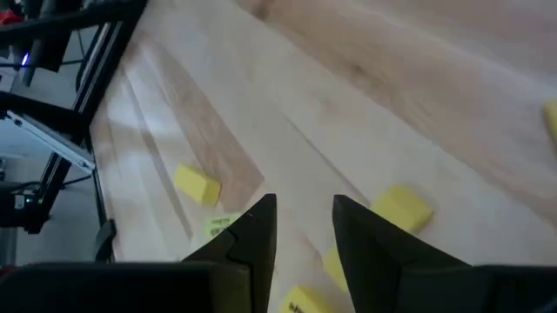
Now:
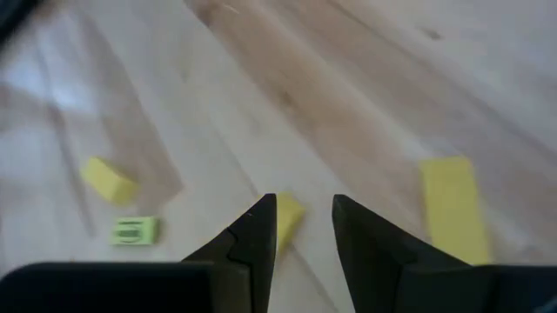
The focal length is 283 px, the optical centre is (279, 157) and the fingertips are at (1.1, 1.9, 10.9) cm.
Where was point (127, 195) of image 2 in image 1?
[214, 196]
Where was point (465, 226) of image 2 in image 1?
out of view
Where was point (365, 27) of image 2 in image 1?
out of view
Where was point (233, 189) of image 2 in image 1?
[316, 177]
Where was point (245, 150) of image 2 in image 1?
[322, 134]
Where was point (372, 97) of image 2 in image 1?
[465, 43]
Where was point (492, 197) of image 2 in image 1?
out of view
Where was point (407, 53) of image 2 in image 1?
out of view
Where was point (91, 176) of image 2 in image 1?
[181, 183]
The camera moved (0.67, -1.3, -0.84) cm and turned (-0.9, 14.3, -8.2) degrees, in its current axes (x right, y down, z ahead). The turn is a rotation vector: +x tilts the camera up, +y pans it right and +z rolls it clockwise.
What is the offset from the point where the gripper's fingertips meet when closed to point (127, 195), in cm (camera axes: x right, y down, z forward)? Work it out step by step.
In image 1: (214, 196)
Lens distortion: small
Corrected for the turn = (214, 196) rotated by (0.9, -14.3, 8.2) degrees = (128, 179)
Disparity in y = 179 - 195 = -16 px
Pixels from centre = 179 - 157 = 22 px
Depth = (focal length * move down - pixels from centre * move ahead) / disparity = (283 * (-1.3) - 22 * (-0.84)) / (-16) = (-367.9 - (-18.48)) / (-16) = -349.42 / (-16) = 21.8 cm
Right of the camera = (x - centre x) * depth / focal length = (127 - 279) * 21.8 / 283 = -11.7 cm
Down from the camera = (y - centre y) * depth / focal length = (195 - 157) * 21.8 / 283 = 2.9 cm
From the fingertips = (right, down, depth) - fingertips = (-11.7, 2.9, 21.8) - (1.1, 1.9, 10.9) = (-12.8, 1.0, 10.9) cm
If I closed now, would that point be between the fingertips? no
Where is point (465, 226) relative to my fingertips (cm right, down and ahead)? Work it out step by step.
In image 1: out of view, so can't triangulate
Depth ~ 12.1 cm
Right of the camera = (x - centre x) * depth / focal length = (465 - 279) * 12.1 / 283 = 8.0 cm
Down from the camera = (y - centre y) * depth / focal length = (226 - 157) * 12.1 / 283 = 3.0 cm
From the fingertips = (right, down, depth) - fingertips = (8.0, 3.0, 12.1) - (1.1, 1.9, 10.9) = (6.9, 1.1, 1.2) cm
If I closed now, would that point be between the fingertips? no
